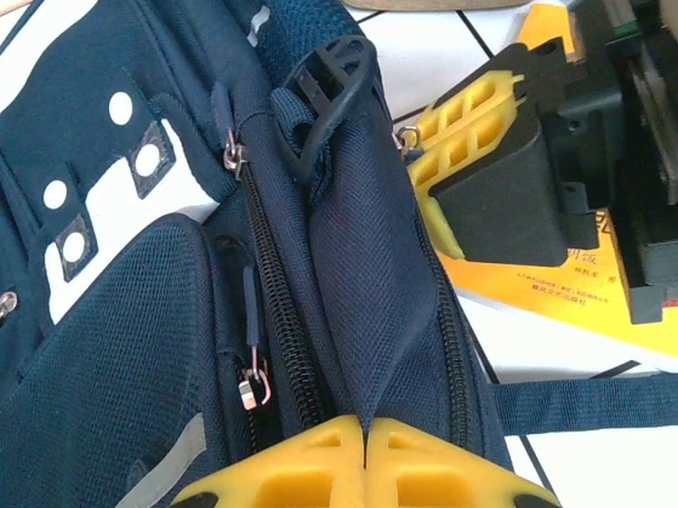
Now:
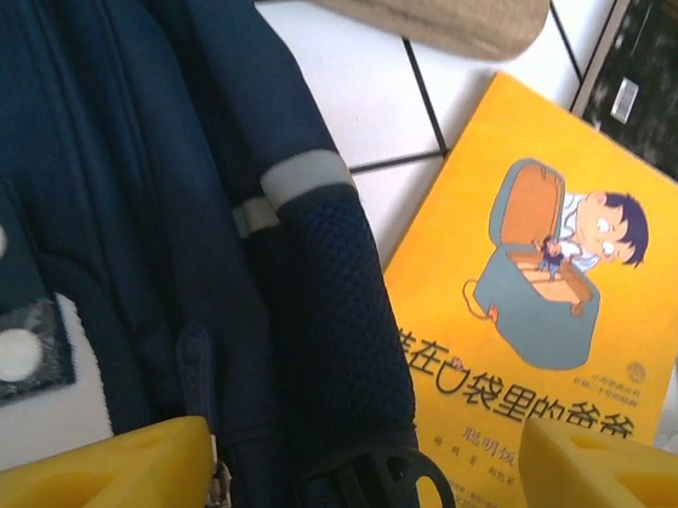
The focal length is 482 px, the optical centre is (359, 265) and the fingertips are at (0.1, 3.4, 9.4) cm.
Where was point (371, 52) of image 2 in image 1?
[436, 28]
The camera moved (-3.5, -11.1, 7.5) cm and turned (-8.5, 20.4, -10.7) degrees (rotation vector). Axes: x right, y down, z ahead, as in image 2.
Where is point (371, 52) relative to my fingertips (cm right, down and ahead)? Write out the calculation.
Match in image 1: (436, 28)
Lens distortion: small
Without the rotation = (436, 28) rotated by (8.5, -20.4, 10.7) degrees = (316, -62)
Shift in y = -62 - 52 = -114 px
Pixels from centre = -62 - 265 = -327 px
Depth = (focal length * move down - pixels from centre * move ahead) / shift = (482 * (-11.1) - (-327) * 7.5) / (-114) = (-5350.2 - (-2452.5)) / (-114) = -2897.7 / (-114) = 25.4 cm
Right of the camera = (x - centre x) * depth / focal length = (371 - 359) * 25.4 / 482 = 0.6 cm
Down from the camera = (y - centre y) * depth / focal length = (52 - 265) * 25.4 / 482 = -11.2 cm
From the fingertips = (right, down, depth) - fingertips = (0.6, -11.2, 25.4) - (0.1, 3.4, 9.4) = (0.5, -14.6, 16.0) cm
Between the fingers? no
